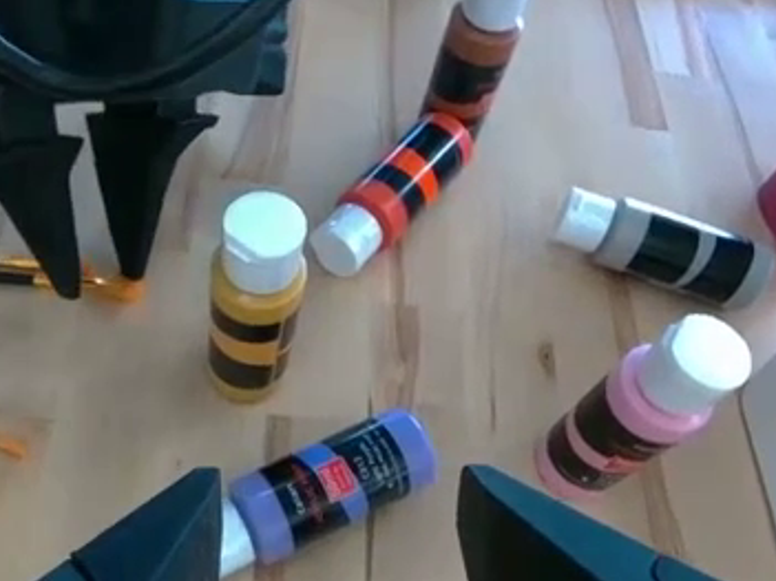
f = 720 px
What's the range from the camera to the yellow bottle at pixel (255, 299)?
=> The camera is 244 millimetres from the yellow bottle at pixel (255, 299).
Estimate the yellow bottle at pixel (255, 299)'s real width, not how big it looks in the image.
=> I'd put it at 31 millimetres.
